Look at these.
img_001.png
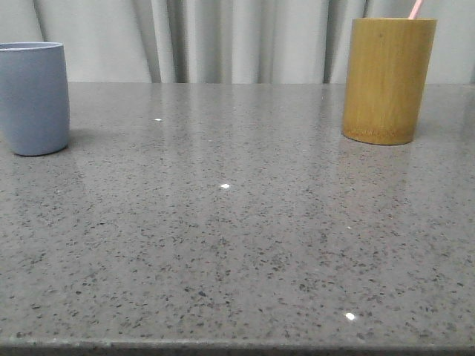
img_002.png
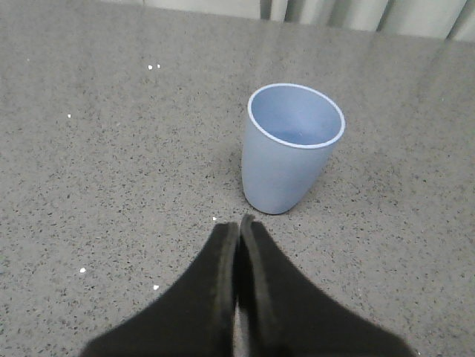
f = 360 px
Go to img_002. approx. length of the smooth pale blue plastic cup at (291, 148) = 12 cm
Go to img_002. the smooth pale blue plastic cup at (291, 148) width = 7 cm
